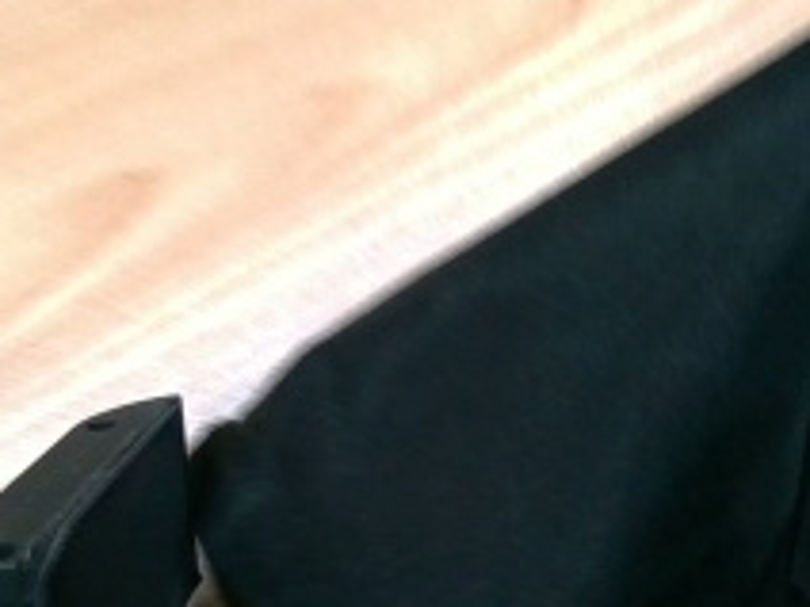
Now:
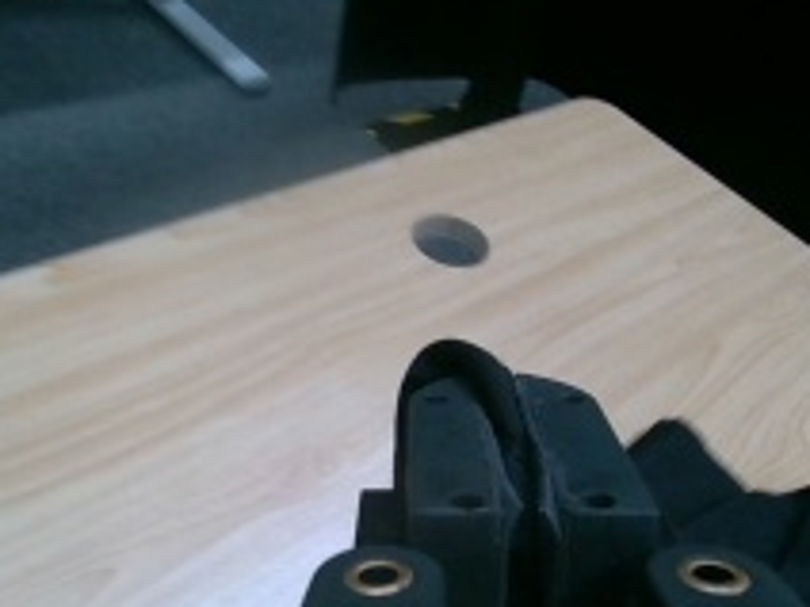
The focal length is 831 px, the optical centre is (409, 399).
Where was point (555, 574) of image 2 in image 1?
on the gripper
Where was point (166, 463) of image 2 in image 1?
out of view
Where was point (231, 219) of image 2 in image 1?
out of view
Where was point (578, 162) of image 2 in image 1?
out of view
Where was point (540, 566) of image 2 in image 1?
on the gripper
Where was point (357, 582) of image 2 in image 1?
on the gripper
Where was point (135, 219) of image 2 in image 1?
out of view
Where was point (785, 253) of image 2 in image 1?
out of view
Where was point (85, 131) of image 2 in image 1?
out of view
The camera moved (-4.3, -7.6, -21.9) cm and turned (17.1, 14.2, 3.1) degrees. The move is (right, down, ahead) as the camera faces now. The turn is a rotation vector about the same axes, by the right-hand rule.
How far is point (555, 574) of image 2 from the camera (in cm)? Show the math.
In image 1: it moves with the camera, so can't triangulate
Depth by eye ≈ 7.9 cm
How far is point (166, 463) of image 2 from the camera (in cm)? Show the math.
In image 1: out of view, so can't triangulate
Depth by eye ≈ 36.3 cm
